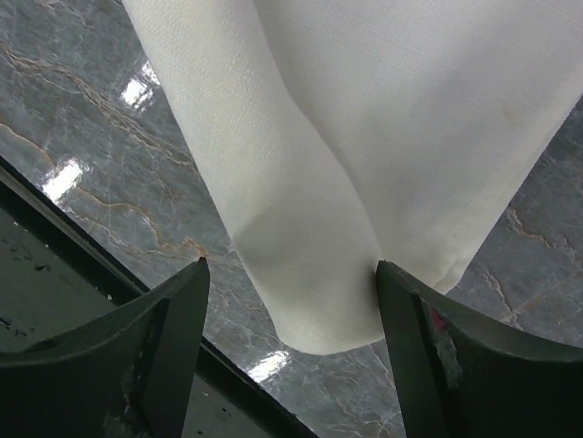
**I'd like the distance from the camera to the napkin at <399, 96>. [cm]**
15.3

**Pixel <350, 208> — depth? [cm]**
14.6

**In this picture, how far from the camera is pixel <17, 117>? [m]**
0.178

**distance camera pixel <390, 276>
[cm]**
12.9

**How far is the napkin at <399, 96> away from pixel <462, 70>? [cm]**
2.5

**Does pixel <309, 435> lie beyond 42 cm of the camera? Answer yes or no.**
No.

